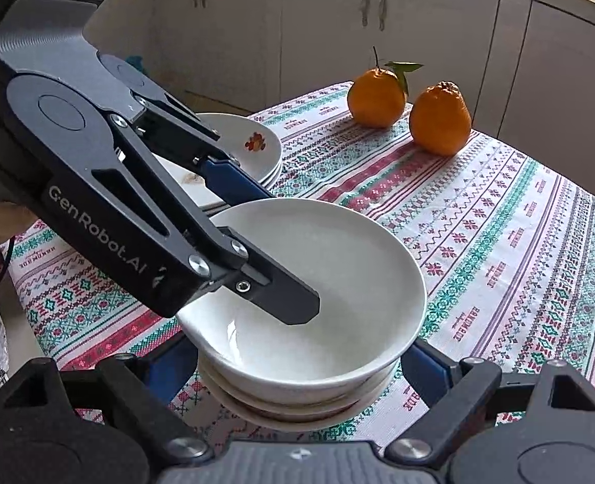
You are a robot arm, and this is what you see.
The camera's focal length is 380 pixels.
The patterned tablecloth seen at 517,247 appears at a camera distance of 338 mm.
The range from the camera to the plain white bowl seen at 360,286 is 175 mm.
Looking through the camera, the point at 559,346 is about 251 mm away.
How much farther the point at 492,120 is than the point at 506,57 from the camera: 134 mm.
